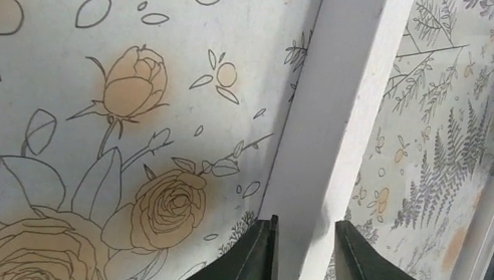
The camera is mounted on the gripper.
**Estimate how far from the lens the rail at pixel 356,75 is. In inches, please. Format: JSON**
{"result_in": 6}

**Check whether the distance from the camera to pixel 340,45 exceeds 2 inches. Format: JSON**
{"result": true}

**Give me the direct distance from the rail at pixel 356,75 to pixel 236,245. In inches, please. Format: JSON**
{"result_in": 3}

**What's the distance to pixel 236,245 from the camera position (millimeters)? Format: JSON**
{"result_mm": 114}

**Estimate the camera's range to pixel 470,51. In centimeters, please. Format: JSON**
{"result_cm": 26}

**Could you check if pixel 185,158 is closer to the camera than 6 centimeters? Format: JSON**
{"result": false}

